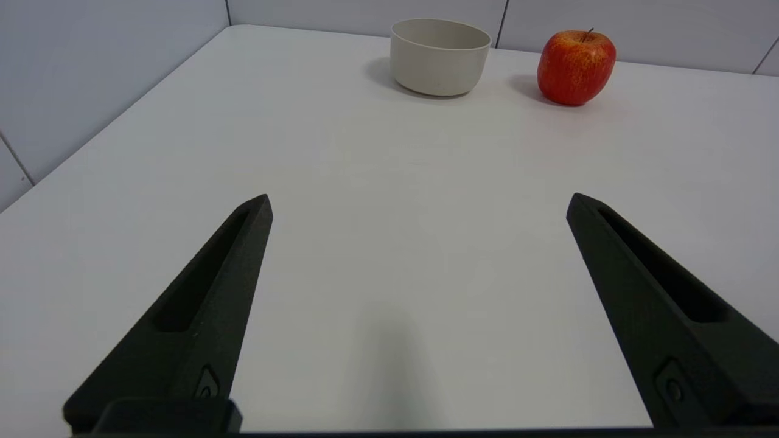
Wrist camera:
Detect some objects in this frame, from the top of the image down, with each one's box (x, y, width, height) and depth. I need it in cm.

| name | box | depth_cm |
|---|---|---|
| white bowl | [390, 19, 101, 77] | 39.4 |
| red apple | [537, 29, 80, 76] | 41.3 |

